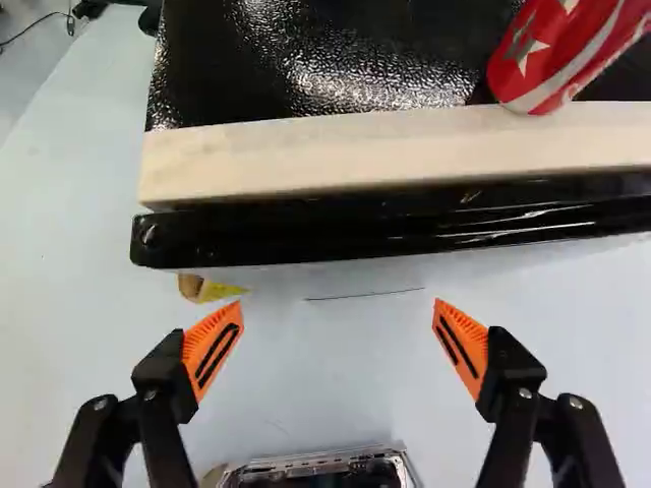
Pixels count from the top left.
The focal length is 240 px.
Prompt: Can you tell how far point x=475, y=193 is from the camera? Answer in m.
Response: 0.161 m

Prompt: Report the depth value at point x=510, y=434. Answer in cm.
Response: 8.9 cm

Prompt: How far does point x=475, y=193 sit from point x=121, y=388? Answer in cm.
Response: 118.6 cm

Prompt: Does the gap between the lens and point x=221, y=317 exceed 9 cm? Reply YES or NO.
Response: YES

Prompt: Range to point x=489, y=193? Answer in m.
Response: 0.160 m

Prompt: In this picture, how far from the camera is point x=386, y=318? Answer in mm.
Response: 899 mm

